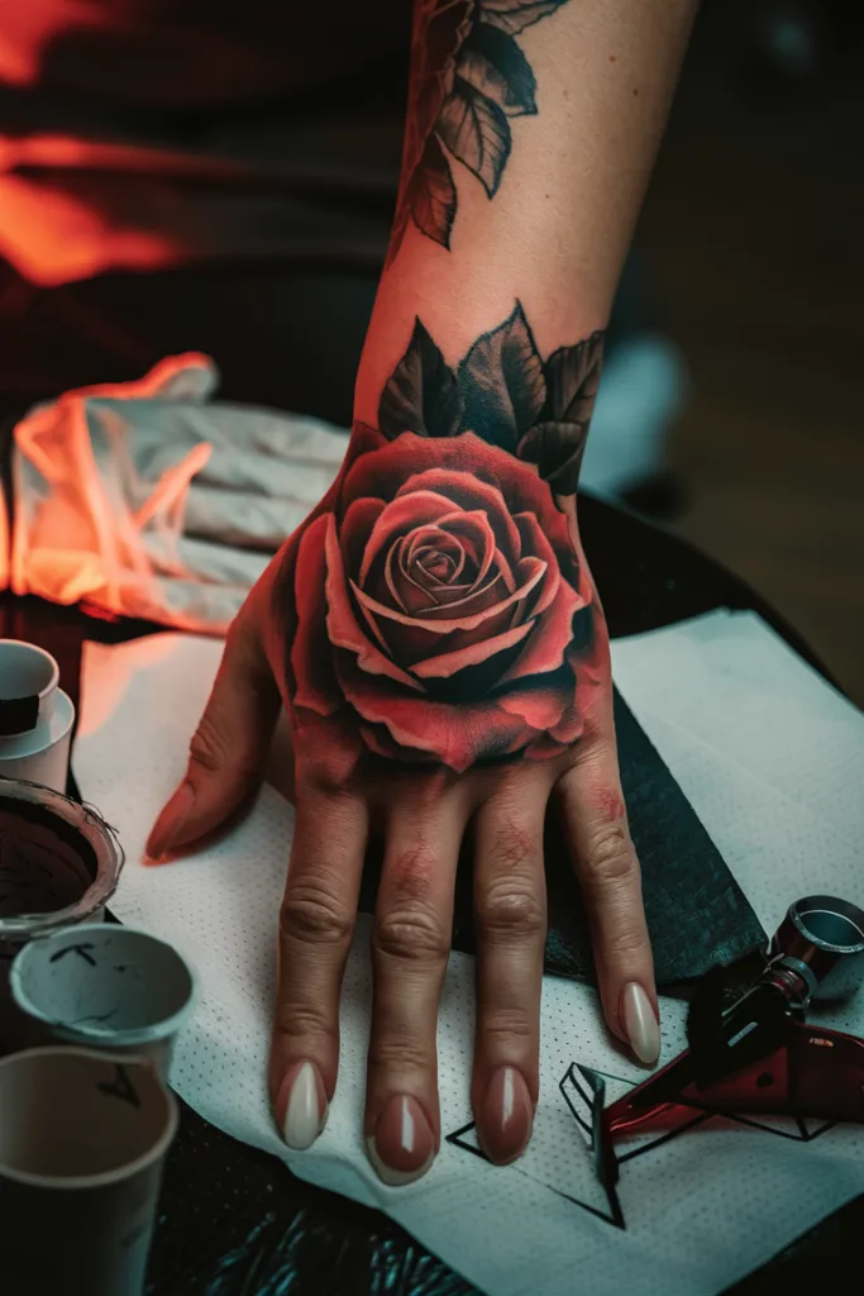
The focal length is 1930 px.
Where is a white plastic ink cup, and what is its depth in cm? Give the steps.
Position in the image: (106, 990)
Edge pixels: (12, 965), (191, 1013)
Size in pixels = sqrt((191 - 12)**2 + (1013 - 965)**2) = 185 px
True size ~ 4.3 cm
Distance = focal length * true size / size in pixels = 1930 * 4.3 / 185 = 44.9 cm
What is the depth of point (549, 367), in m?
0.62
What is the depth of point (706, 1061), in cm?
54.1
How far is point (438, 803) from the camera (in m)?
0.56
